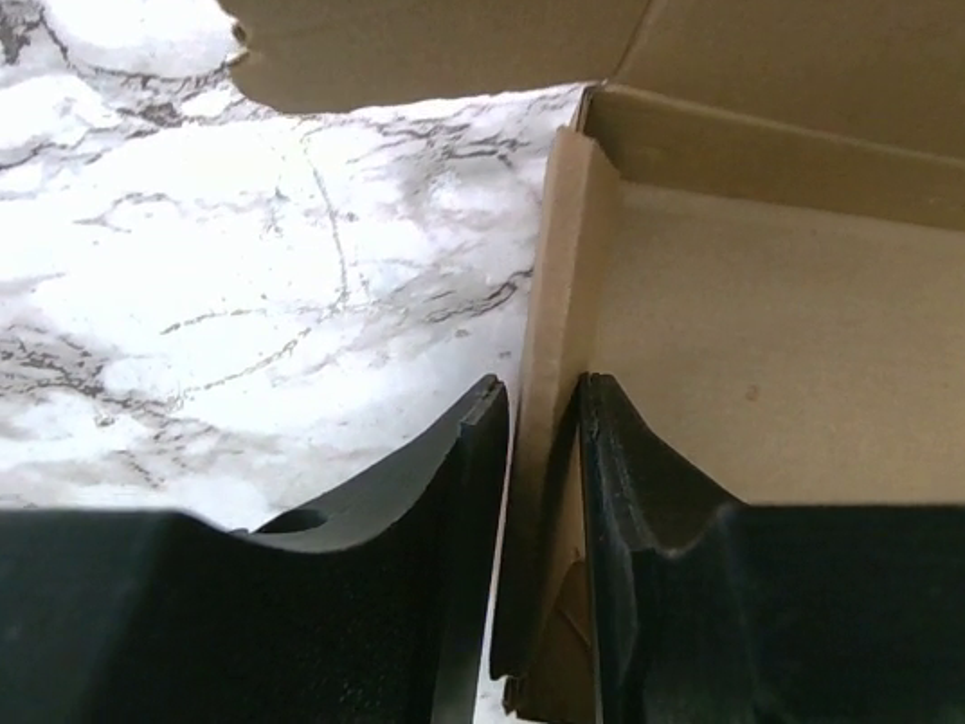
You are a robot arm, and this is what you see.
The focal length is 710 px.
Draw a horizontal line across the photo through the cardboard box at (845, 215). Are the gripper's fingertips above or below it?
below

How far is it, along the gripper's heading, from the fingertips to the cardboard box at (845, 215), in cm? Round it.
4 cm

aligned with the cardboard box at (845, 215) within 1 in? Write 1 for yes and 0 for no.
0

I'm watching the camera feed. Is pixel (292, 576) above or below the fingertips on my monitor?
below

